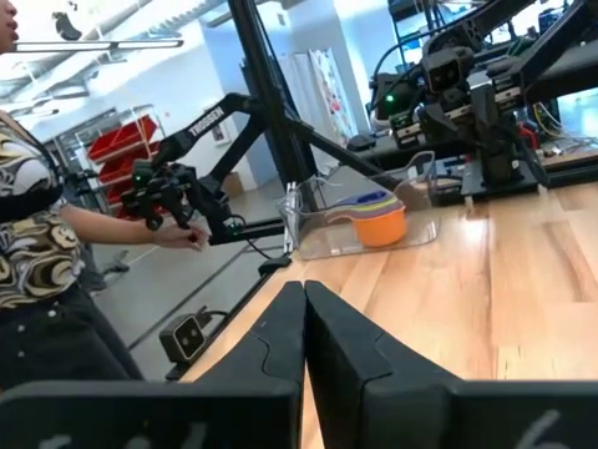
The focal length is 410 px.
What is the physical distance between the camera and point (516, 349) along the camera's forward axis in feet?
1.204

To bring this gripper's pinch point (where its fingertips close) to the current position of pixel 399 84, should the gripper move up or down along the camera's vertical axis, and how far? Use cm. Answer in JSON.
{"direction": "up", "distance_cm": 24.6}

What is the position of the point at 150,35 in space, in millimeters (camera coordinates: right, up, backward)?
(-1762, 2233, -4674)

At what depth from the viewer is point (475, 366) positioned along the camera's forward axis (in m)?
0.363

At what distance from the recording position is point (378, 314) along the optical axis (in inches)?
19.05

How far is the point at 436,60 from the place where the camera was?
0.605 metres

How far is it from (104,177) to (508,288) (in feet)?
16.522

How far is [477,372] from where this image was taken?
0.356 meters

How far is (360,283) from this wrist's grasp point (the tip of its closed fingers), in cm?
47.3

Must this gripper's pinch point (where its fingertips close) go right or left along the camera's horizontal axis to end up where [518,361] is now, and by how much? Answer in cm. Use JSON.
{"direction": "right", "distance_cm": 18.2}

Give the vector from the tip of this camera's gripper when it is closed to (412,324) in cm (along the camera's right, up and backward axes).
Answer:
(11.9, -8.9, -33.6)

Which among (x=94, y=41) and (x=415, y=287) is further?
(x=94, y=41)

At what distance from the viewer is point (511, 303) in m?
0.430

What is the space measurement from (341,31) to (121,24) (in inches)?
103.17

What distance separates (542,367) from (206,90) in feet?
16.447

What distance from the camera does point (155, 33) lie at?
4677 millimetres

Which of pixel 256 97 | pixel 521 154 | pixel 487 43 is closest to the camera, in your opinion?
pixel 487 43

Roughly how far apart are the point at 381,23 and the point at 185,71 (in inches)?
96.47

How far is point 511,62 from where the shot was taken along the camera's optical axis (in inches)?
25.05

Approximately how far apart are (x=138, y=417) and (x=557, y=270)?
520 mm

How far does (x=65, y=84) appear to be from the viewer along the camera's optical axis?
4.634 meters

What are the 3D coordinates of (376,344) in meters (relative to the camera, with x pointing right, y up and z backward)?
(0.013, -0.021, -0.072)

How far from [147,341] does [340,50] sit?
408.9 centimetres

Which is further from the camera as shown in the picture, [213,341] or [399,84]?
[399,84]

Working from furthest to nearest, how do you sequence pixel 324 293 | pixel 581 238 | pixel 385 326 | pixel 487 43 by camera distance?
pixel 487 43
pixel 581 238
pixel 385 326
pixel 324 293

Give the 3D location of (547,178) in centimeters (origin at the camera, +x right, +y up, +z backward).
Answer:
(38.9, 7.1, -66.8)

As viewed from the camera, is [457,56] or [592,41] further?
[592,41]
